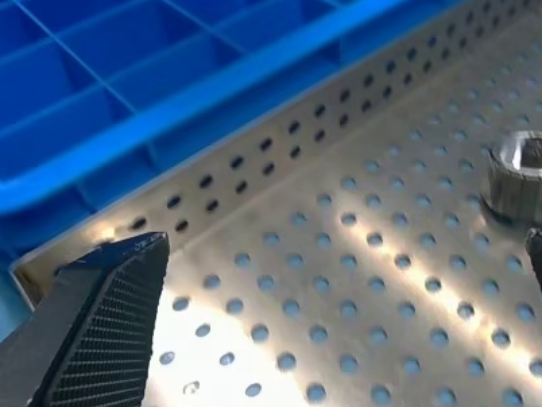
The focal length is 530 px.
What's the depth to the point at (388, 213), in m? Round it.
Roughly 0.24 m from the viewpoint.
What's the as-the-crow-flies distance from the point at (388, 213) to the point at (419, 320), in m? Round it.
Close to 0.05 m.
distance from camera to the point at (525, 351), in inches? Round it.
Its depth is about 8 in.
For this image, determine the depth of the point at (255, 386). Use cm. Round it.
Somewhere near 19 cm.
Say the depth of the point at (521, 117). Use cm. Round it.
Approximately 27 cm.
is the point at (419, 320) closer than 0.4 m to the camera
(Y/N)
Y
